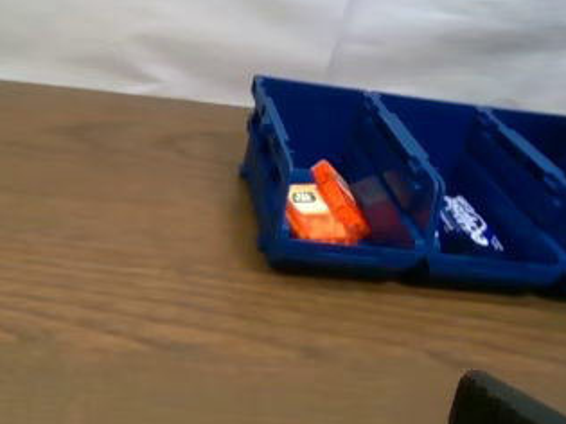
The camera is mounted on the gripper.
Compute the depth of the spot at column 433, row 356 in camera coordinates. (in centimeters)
approximately 38.0 cm

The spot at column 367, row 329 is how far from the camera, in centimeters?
approximately 38.4 cm

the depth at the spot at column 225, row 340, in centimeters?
approximately 34.3 cm

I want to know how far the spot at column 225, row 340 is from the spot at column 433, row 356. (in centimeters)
approximately 12.8 cm

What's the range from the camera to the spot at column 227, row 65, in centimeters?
approximately 59.2 cm

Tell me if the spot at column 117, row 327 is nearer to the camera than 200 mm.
no

